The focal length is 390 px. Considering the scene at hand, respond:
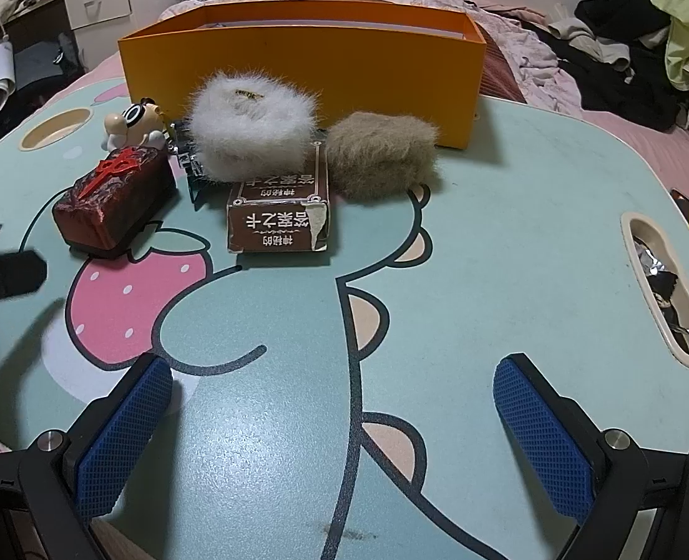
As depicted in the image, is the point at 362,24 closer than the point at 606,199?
No

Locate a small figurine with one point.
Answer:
(134, 127)

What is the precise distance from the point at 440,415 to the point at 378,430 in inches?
0.75

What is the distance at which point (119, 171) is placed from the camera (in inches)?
5.64

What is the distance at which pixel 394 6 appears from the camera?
24.6 cm

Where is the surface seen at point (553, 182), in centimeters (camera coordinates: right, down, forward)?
(11.9, -5.3, 18.9)

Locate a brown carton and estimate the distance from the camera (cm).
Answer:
(281, 214), 13.9 cm

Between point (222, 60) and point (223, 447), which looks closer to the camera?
point (223, 447)

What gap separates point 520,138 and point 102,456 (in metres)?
0.266

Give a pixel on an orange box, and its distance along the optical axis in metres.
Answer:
(302, 64), 0.184 metres

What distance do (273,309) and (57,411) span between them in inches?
3.42

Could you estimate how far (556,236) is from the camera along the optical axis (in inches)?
6.25

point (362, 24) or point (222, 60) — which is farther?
point (362, 24)

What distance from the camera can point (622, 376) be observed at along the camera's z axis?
0.361 ft

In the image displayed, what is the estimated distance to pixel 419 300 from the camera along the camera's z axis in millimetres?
135

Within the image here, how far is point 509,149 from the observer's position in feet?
0.693

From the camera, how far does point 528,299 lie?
0.135m

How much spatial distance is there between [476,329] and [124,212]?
146mm

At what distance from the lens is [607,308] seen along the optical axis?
13.1 cm

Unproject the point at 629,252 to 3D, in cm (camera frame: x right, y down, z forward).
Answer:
(14.1, -1.0, 15.1)
